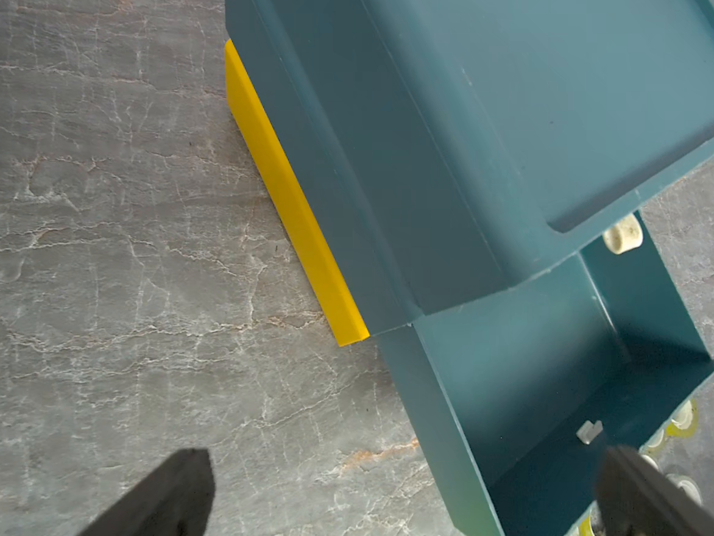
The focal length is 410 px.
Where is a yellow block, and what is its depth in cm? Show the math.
Location: (287, 192)
Edges: (225, 63), (355, 342)
Size in pixels = sqrt((355 - 225)**2 + (342 - 63)**2) = 308 px
Physical size ~ 19.8 cm
Distance = focal length * physical size / size in pixels = 410 * 19.8 / 308 = 26.4 cm
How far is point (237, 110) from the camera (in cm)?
30.2
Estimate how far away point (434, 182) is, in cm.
13.2
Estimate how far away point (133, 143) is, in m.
0.30
